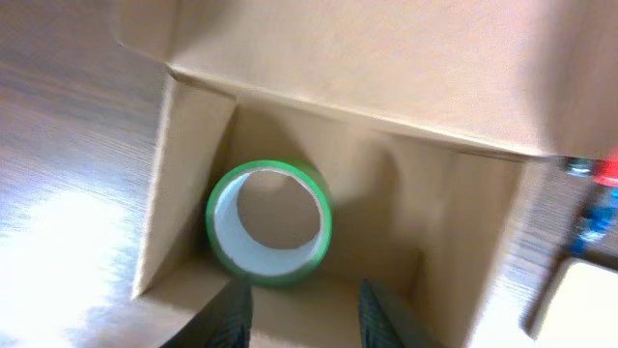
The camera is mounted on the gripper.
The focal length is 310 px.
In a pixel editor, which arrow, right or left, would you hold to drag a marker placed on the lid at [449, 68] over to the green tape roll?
left
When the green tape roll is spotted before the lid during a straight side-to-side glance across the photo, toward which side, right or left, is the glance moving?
right
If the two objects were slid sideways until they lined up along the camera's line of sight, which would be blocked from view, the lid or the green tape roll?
the green tape roll
